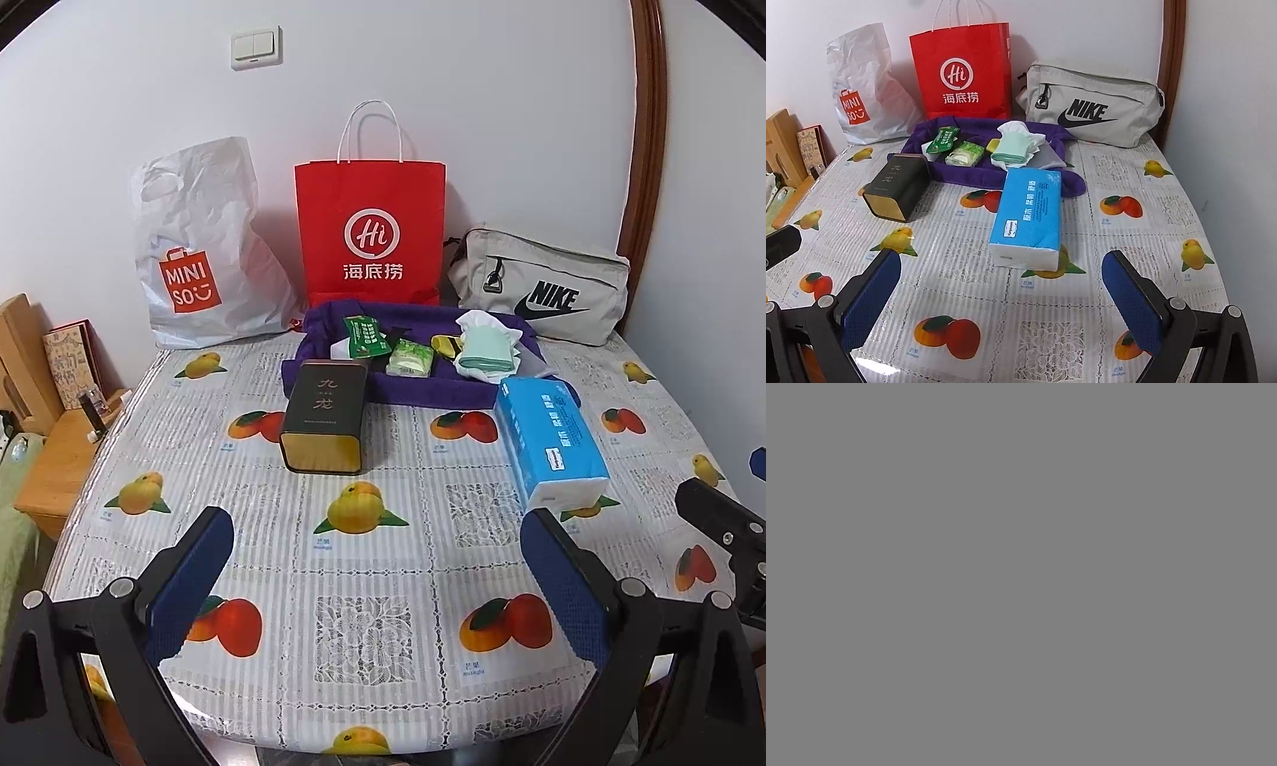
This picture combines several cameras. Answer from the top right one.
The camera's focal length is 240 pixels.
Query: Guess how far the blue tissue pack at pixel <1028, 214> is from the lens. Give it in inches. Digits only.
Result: 12.3
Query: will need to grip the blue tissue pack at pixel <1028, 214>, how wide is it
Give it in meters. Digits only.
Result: 0.087
